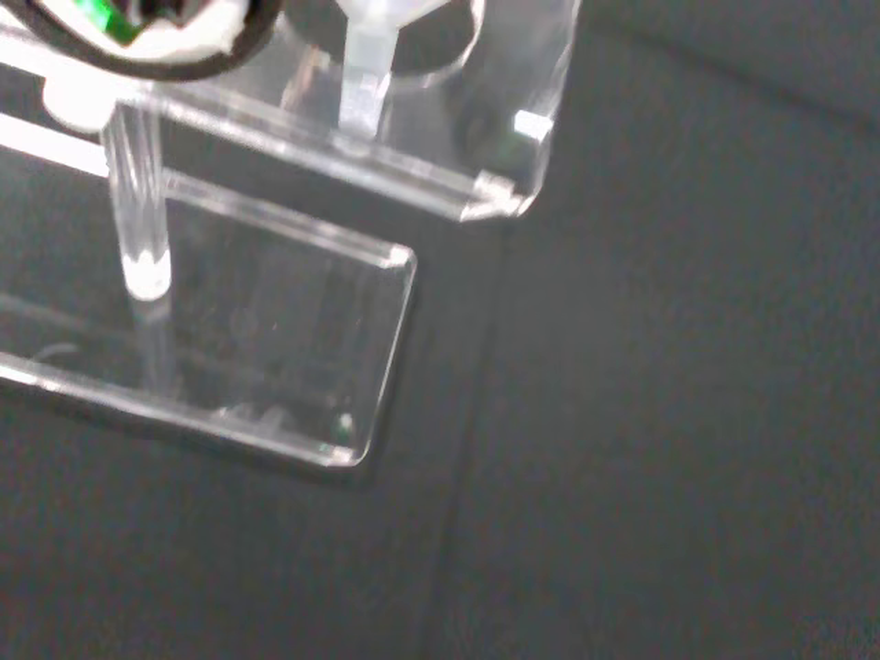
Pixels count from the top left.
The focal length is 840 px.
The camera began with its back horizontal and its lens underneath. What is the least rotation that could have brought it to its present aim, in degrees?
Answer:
27
